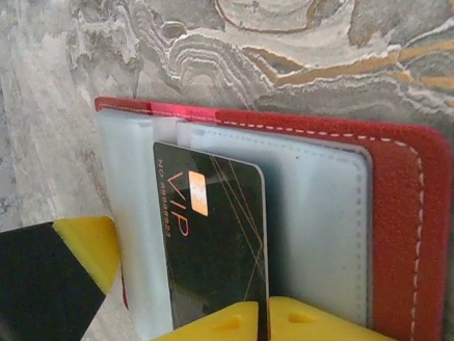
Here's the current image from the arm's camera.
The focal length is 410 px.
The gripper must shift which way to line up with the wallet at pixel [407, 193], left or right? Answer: right
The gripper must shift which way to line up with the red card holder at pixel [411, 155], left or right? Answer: right
